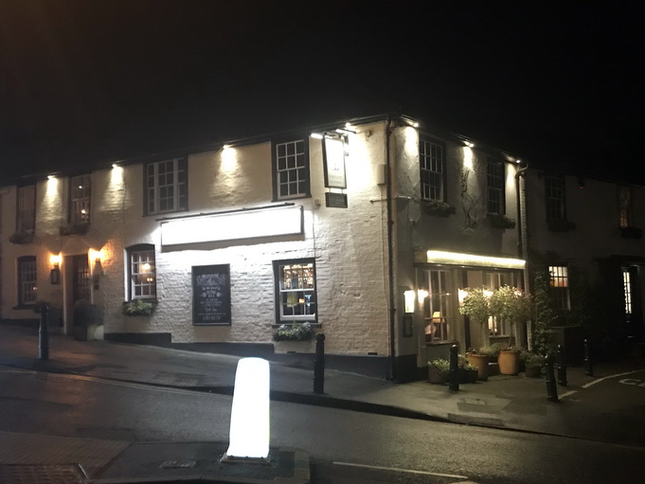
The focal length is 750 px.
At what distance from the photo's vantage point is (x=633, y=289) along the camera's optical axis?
25.8m

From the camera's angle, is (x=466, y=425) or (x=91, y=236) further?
(x=91, y=236)

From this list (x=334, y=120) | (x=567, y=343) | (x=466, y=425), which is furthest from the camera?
(x=567, y=343)

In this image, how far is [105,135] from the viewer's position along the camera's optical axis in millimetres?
23489

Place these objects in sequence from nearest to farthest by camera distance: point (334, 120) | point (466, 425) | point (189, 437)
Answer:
point (189, 437) → point (466, 425) → point (334, 120)

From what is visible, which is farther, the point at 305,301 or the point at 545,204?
the point at 545,204

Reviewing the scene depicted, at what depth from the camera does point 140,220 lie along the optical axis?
2067 cm

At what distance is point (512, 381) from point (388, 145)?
20.3 feet

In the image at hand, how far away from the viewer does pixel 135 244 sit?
814 inches

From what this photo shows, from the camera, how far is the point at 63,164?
22817 millimetres

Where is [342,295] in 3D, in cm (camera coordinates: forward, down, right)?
(1727, 123, 46)

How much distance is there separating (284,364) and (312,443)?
25.9ft

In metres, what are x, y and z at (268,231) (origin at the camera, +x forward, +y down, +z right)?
(18.10, -0.25, -1.32)

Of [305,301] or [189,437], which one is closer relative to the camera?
[189,437]

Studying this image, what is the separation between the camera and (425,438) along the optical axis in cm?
1070

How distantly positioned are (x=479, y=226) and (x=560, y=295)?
15.8ft

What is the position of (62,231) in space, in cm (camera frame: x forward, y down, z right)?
(2238, -32, -795)

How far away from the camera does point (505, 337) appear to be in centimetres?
2012

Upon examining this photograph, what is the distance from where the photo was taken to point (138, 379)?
14670 mm

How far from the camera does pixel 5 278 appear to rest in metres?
24.5

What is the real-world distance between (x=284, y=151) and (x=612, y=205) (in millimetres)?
12914

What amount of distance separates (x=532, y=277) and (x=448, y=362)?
5.39 meters

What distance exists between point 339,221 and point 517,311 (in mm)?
4794
